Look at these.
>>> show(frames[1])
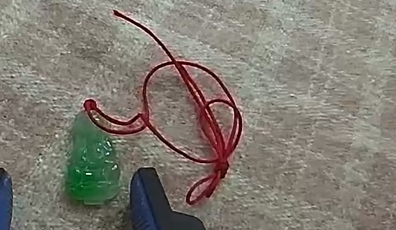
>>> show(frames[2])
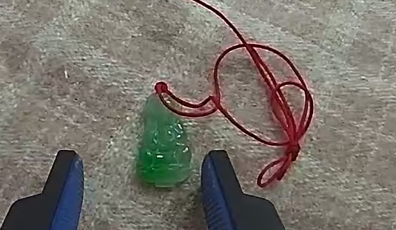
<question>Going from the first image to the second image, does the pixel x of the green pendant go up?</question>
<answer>yes</answer>
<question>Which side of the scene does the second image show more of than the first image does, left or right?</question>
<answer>left</answer>
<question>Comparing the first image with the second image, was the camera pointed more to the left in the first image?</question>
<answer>no</answer>
